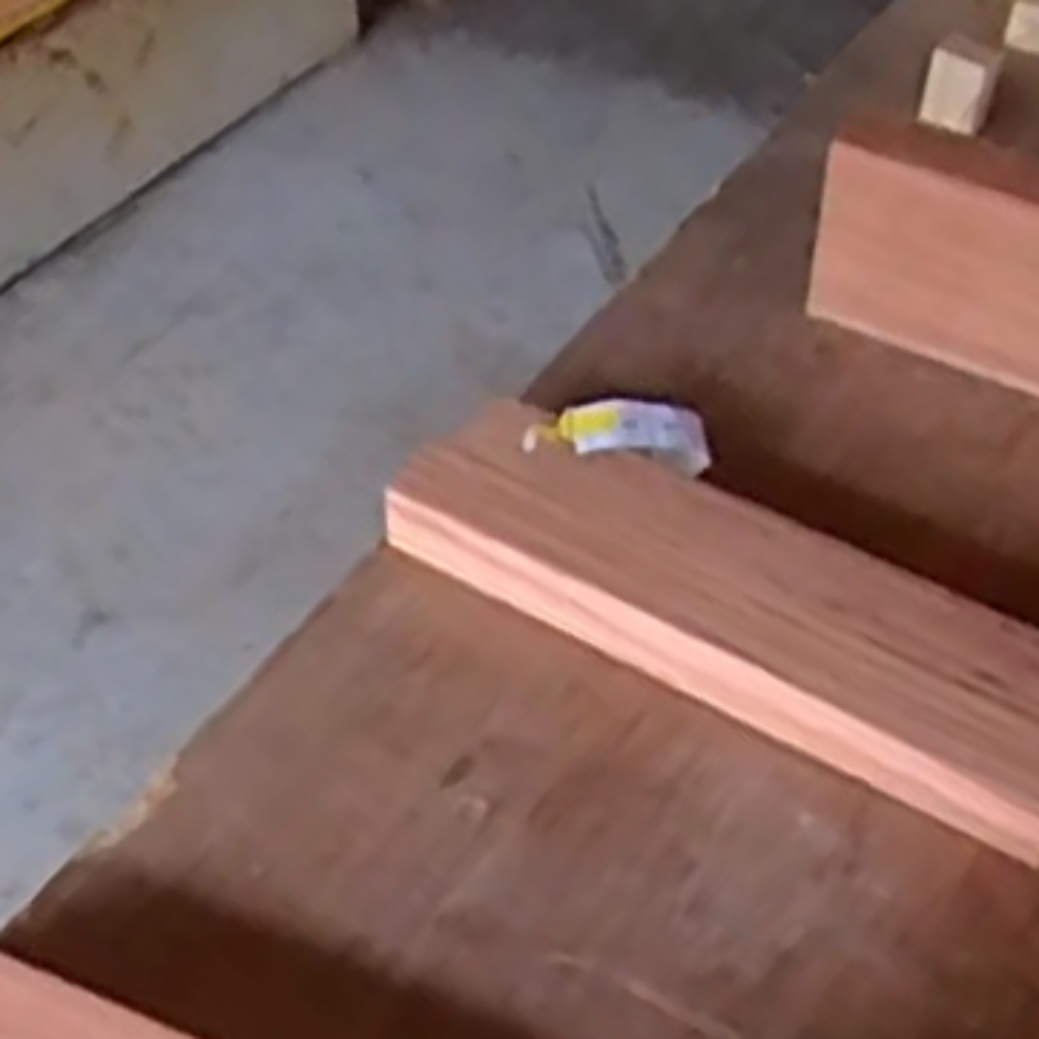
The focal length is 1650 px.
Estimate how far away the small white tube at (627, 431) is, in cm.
90.0
